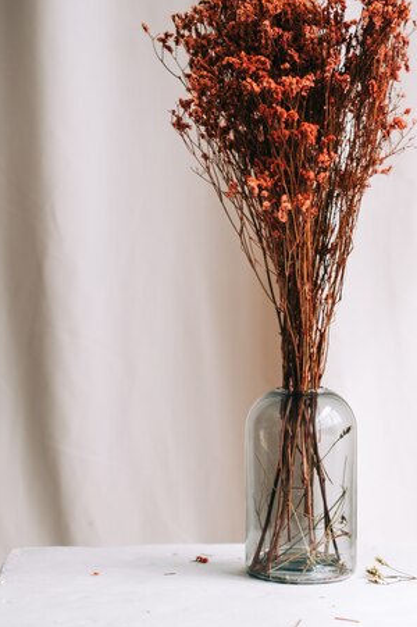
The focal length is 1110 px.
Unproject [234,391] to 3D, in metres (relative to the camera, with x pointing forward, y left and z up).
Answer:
(1.99, -0.05, -0.14)

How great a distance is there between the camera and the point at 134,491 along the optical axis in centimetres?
198

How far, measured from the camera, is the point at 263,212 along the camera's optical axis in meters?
1.29

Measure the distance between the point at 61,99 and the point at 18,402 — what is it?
0.54 meters

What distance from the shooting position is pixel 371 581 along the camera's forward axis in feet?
4.39

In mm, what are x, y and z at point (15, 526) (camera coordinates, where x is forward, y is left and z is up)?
(1965, 339, -374)

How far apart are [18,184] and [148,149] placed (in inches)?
9.3

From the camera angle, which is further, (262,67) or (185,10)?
(185,10)

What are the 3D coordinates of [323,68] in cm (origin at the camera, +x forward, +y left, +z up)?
(125, -13, 28)

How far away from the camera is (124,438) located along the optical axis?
1.98m

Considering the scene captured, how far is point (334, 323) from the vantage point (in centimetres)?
192

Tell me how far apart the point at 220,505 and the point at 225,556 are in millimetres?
537

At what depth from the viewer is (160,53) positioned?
1.94 meters

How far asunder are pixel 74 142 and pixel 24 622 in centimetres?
98

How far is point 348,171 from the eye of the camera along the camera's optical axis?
1.30m

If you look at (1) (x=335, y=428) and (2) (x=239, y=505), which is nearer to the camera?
(1) (x=335, y=428)

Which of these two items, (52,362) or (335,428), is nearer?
(335,428)

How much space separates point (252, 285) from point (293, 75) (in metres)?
0.76

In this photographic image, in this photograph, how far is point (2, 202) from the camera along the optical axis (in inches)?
76.7

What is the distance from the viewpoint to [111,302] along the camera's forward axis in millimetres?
1969

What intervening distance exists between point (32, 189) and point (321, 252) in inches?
31.2
